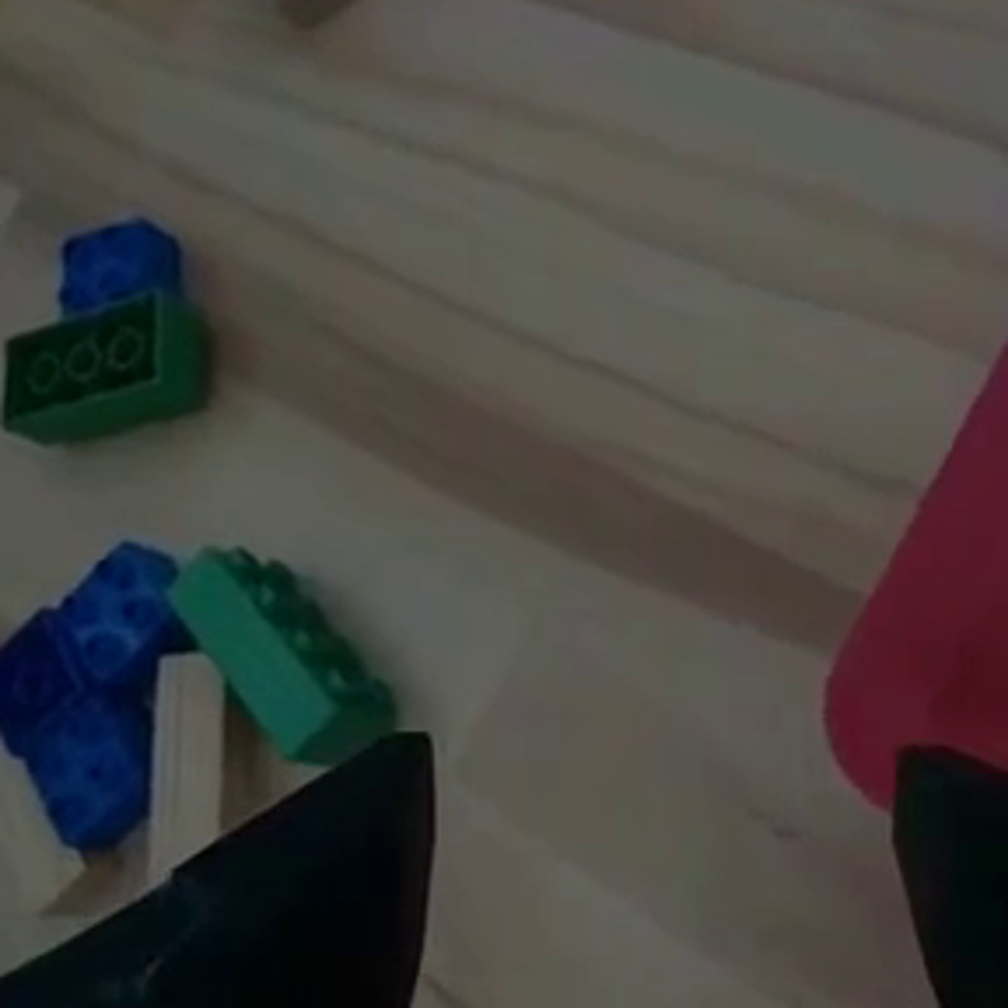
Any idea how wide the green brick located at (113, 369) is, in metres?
0.038 metres

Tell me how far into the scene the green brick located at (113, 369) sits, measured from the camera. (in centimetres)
It's 35.2 centimetres away.

